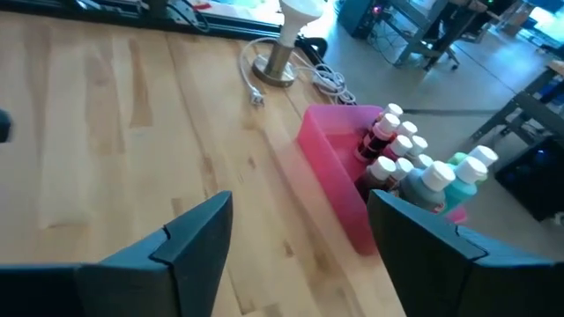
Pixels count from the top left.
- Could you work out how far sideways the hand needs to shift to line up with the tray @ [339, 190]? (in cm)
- Right by 7.5 centimetres
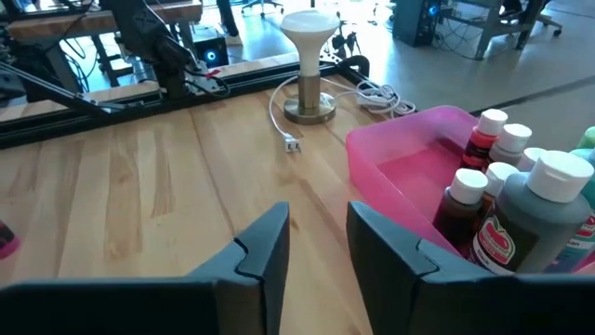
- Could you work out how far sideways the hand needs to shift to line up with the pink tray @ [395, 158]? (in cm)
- Right by 13.7 centimetres
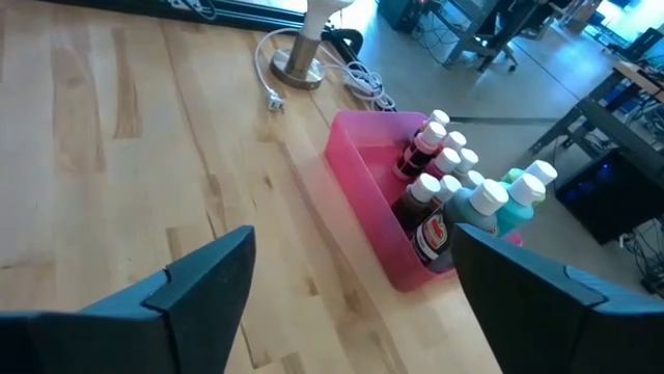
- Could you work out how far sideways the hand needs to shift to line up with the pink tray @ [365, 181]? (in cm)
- Right by 3.2 centimetres
